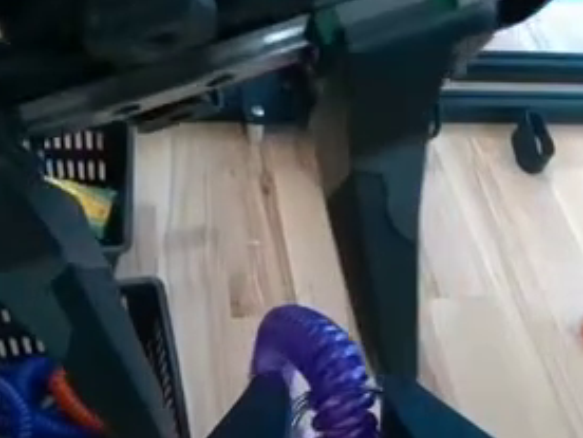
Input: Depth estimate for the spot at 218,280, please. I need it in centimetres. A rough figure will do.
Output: 45 cm
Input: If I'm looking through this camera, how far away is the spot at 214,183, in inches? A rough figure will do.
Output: 20 in
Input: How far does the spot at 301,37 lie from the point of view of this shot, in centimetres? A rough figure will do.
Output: 14 cm
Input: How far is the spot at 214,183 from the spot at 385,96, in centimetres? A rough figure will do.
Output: 38 cm
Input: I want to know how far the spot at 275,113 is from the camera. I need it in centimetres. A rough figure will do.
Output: 54 cm
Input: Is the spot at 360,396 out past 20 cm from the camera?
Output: nope
